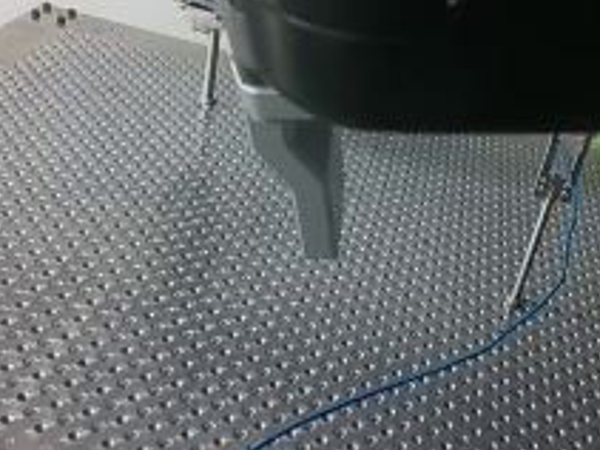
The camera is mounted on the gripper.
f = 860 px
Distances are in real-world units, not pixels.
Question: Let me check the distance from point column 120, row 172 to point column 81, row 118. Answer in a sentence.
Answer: In the real scene, point column 120, row 172 and point column 81, row 118 are separated by 10.7 centimetres, point to point.

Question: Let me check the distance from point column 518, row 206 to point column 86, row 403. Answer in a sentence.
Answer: In the real scene, point column 518, row 206 and point column 86, row 403 are separated by 48.9 centimetres, point to point.

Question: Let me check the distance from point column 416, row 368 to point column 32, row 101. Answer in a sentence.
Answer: In the real scene, point column 416, row 368 and point column 32, row 101 are separated by 48.3 centimetres, point to point.

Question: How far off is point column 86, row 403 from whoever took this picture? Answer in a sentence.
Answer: From the viewpoint of this photo, point column 86, row 403 is 55.3 centimetres away.

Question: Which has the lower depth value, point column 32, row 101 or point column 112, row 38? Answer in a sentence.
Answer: In this photo, of point column 32, row 101 and point column 112, row 38, the one closer to the camera is point column 32, row 101.

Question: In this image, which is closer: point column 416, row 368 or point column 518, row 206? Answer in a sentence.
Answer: When point column 416, row 368 and point column 518, row 206 are compared by distance to the camera, the closer is point column 416, row 368.

